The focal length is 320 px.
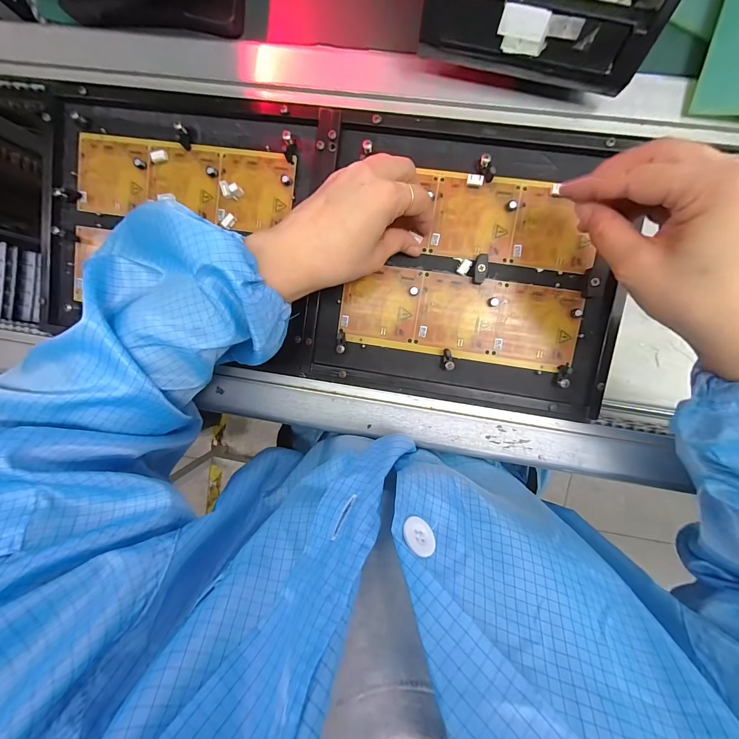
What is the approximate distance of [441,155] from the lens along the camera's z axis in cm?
27.9

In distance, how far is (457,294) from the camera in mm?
292

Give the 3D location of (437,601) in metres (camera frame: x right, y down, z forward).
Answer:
(0.029, 0.099, 0.139)

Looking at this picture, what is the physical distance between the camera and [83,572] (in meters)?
0.150

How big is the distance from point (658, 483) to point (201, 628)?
0.328 m

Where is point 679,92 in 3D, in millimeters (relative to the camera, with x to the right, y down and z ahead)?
(243, -218, 248)

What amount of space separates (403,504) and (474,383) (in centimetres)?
15.8

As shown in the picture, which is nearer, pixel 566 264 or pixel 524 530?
pixel 524 530

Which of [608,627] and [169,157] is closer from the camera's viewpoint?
[608,627]

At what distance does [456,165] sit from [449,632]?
0.325 metres

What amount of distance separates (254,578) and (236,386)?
7.53 inches

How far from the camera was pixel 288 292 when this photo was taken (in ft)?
0.718

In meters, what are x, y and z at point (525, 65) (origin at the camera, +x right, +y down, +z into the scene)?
(0.115, -0.224, 0.233)

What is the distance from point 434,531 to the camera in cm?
18.1

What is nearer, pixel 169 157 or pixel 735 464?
pixel 735 464

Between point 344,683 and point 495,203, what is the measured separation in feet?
1.096

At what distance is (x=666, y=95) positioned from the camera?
0.249m

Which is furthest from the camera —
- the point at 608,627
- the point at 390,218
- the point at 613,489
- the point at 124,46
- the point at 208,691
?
the point at 613,489

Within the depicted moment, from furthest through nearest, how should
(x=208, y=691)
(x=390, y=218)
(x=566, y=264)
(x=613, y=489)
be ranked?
(x=613, y=489)
(x=566, y=264)
(x=390, y=218)
(x=208, y=691)

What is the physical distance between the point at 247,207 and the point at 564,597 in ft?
1.210

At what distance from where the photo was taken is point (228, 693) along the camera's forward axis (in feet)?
0.427

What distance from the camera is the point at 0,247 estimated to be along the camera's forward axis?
18.01 inches

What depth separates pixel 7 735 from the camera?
113 mm
